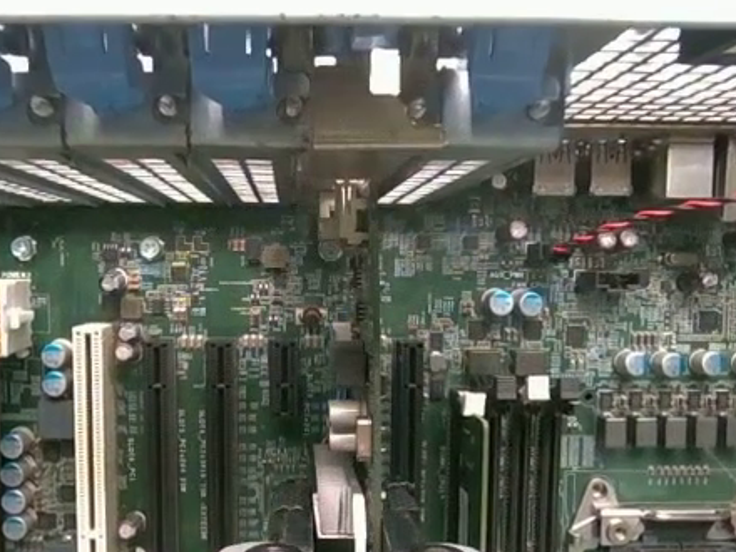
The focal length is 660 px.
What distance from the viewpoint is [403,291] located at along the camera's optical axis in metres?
0.221

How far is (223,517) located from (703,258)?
0.602 feet

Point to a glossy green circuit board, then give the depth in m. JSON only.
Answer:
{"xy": [278, 323], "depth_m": 0.216}

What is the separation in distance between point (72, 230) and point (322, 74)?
135mm

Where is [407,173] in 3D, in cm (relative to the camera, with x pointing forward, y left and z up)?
(13.8, -0.8, 2.1)

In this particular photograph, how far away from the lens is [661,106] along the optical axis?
17.5 cm

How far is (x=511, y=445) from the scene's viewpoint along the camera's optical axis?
0.221 m

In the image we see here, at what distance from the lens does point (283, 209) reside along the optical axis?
0.710ft

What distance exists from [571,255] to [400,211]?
55 millimetres

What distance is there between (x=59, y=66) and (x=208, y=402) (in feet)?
0.453

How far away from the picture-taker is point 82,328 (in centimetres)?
19.6

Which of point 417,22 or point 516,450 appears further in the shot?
point 516,450

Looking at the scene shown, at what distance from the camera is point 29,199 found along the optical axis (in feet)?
0.614

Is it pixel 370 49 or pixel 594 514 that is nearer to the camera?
pixel 370 49

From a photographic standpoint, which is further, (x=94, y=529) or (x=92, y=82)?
(x=94, y=529)

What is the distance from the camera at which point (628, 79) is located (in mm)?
149

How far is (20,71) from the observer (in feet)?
0.325

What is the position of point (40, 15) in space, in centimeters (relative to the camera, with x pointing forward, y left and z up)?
(6.5, 3.3, 2.6)
